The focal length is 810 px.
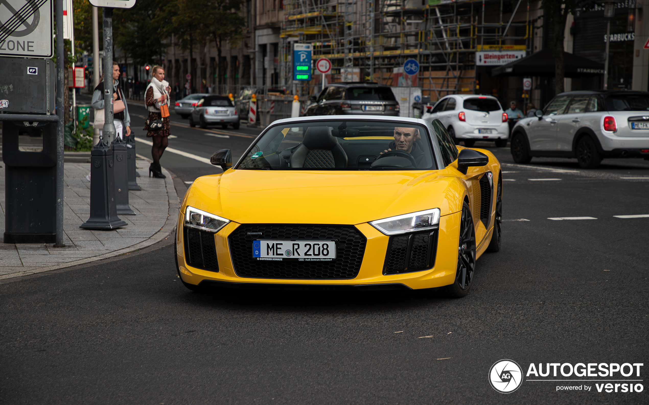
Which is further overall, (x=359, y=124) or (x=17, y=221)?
(x=17, y=221)

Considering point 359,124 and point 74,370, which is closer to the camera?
point 74,370

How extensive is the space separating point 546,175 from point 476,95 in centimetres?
869

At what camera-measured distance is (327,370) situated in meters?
3.86

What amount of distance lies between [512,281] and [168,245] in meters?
3.37

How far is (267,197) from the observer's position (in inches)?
199

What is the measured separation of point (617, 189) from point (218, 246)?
9.31 meters

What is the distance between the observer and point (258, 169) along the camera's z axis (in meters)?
5.86

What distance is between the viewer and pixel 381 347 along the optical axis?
13.9 feet

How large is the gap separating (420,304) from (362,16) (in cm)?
4286

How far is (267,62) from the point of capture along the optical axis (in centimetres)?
6016

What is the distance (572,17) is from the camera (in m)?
32.6

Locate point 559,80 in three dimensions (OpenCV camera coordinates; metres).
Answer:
(7.78, -4.06, 26.97)

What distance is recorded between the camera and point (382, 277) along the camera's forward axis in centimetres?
482

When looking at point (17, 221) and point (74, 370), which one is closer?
point (74, 370)

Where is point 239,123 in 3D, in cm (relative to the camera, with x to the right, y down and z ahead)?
(-372, -343, 3541)

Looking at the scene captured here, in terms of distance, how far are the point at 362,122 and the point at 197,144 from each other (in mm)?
19063

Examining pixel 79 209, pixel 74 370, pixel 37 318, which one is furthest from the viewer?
pixel 79 209

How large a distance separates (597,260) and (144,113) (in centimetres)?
4637

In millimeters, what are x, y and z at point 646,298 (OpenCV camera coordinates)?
(2117, 632, 5352)

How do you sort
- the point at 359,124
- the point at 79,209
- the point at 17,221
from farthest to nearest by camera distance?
the point at 79,209 → the point at 17,221 → the point at 359,124

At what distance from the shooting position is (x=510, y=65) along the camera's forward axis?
2845cm

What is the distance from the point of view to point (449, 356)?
408cm
